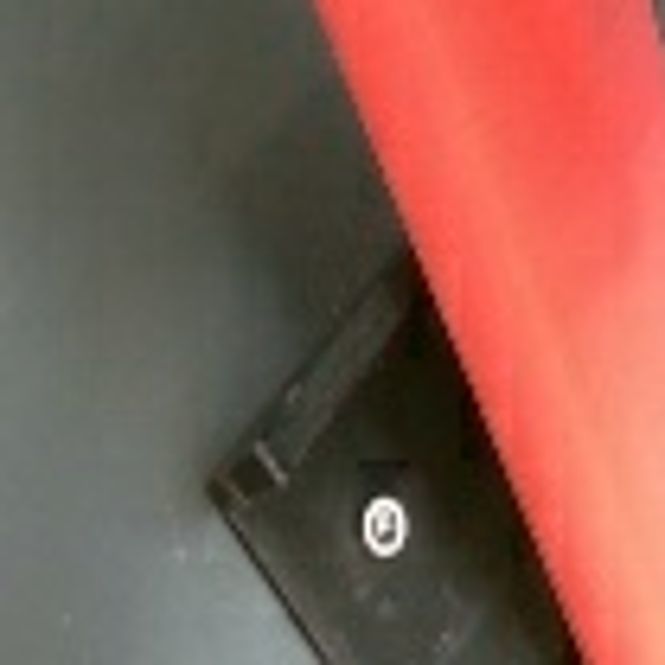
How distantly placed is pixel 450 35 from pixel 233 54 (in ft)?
0.377

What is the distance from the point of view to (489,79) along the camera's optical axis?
13.4cm

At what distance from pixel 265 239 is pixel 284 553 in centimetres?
5.3

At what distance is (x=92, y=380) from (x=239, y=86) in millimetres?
60

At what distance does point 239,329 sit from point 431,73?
0.105 meters

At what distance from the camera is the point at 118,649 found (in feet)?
0.709

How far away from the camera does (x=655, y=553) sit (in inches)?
7.25

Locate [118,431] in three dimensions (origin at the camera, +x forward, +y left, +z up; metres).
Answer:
(0.221, 0.045, -0.015)

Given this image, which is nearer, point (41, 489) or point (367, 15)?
point (367, 15)

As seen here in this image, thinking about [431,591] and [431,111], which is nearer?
[431,111]

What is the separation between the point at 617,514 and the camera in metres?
0.178

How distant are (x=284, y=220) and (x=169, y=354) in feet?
0.113

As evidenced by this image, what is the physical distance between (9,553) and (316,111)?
9.8cm

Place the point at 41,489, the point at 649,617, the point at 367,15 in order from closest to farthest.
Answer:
the point at 367,15, the point at 649,617, the point at 41,489

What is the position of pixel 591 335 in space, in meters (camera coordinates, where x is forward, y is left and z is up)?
(0.158, -0.042, 0.000)

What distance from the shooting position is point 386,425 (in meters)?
0.227

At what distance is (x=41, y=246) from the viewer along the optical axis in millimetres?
222

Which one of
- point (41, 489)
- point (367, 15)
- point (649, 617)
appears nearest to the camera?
point (367, 15)

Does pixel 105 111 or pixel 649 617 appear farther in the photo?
pixel 105 111

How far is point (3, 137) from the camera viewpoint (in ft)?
0.731

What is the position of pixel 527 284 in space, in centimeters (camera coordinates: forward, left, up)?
(15.2, -3.0, 0.6)

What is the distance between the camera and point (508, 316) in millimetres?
156

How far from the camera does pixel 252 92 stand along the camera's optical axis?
23.6cm
